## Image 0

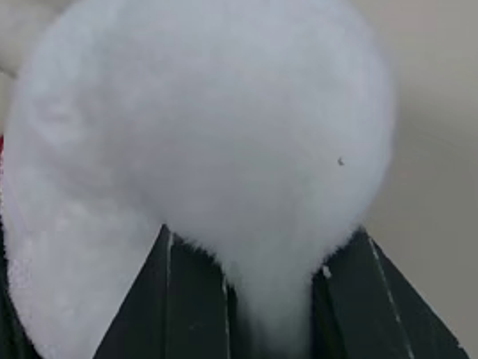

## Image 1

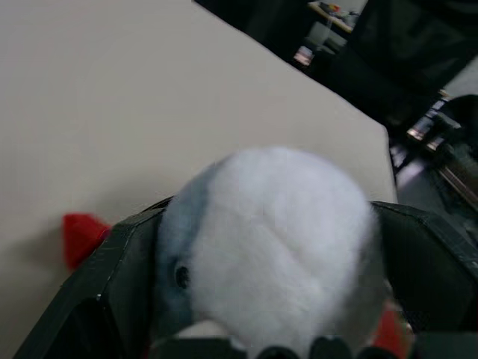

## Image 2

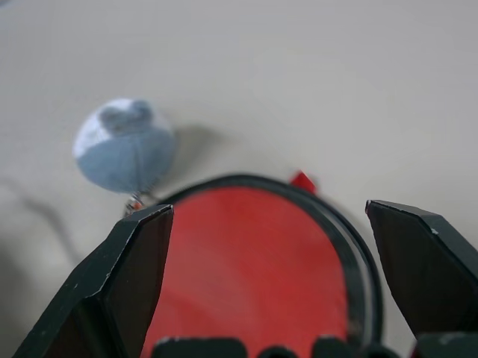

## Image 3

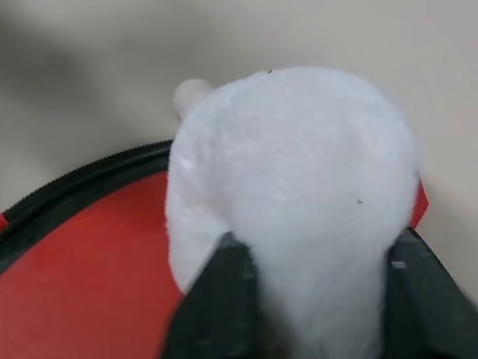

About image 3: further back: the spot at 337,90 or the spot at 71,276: spot at 71,276
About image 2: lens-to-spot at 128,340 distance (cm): 6.6
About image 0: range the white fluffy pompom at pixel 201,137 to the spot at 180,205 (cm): 0.8
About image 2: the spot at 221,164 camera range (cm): 26.7
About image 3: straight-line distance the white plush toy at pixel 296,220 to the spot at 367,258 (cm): 1.4
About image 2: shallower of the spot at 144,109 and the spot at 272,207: spot at 272,207
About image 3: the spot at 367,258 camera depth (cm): 7.1
